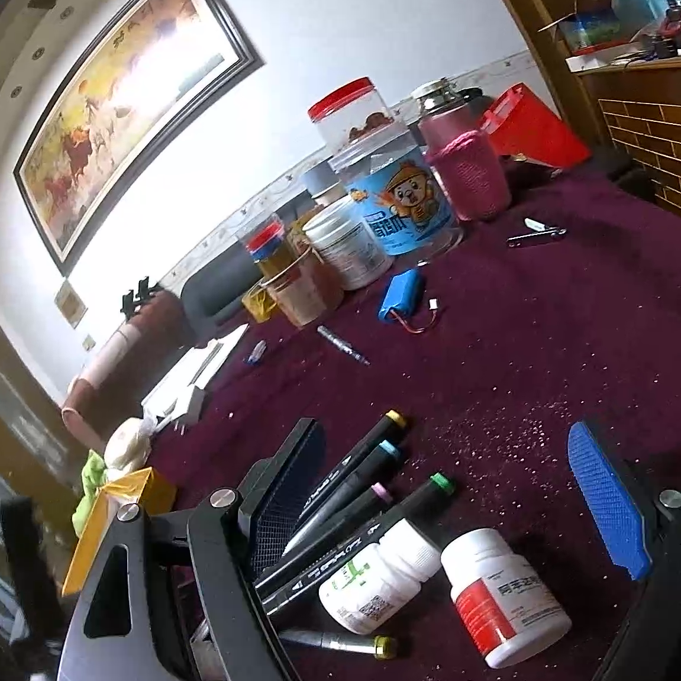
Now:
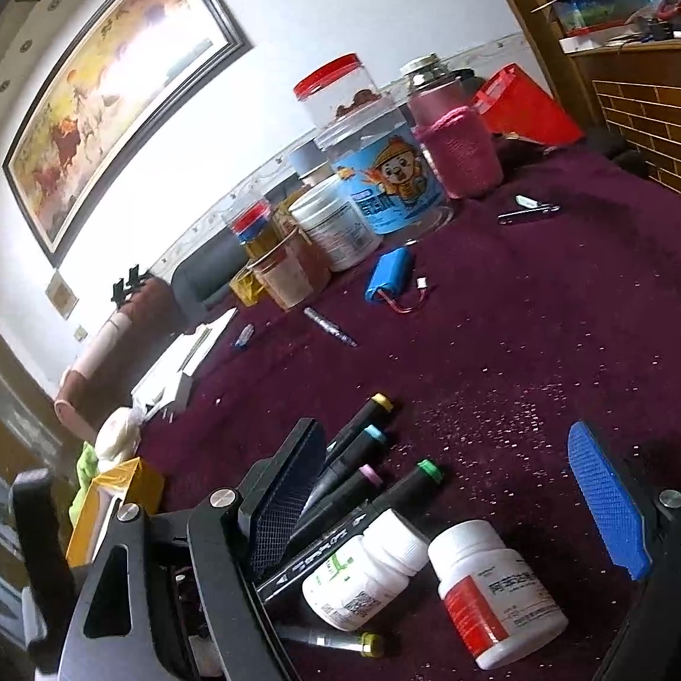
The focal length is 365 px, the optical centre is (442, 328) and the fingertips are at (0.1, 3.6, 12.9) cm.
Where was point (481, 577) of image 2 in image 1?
[490, 580]
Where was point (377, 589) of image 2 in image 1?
[391, 593]
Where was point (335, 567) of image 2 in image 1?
[351, 572]
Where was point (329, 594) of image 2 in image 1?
[345, 599]
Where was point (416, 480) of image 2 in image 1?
[429, 492]
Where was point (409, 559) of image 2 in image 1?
[422, 566]
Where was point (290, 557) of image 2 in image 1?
[306, 564]
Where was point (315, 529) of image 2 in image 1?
[332, 539]
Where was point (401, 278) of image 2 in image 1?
[413, 299]
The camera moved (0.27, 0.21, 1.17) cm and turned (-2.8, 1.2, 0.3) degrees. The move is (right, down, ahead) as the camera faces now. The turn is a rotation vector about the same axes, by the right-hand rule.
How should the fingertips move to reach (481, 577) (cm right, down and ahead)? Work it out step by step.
In image 1: (490, 580)
Lens distortion: too large to triangulate
Depth by eye ≈ 10.3 cm
Right of the camera ≈ 1.3 cm
Down from the camera ≈ 8.5 cm
Offset = (right, down, depth) - fingertips = (1.3, 8.5, 10.3) - (0.1, 3.6, 12.9) = (1.2, 4.9, -2.6) cm
Between the fingers? no
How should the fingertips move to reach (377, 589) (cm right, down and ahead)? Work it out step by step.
In image 1: (391, 593)
Lens distortion: too large to triangulate
Depth by eye ≈ 12.2 cm
Right of the camera ≈ -2.7 cm
Down from the camera ≈ 10.9 cm
Offset = (right, down, depth) - fingertips = (-2.7, 10.9, 12.2) - (0.1, 3.6, 12.9) = (-2.8, 7.3, -0.7) cm
Between the fingers? no
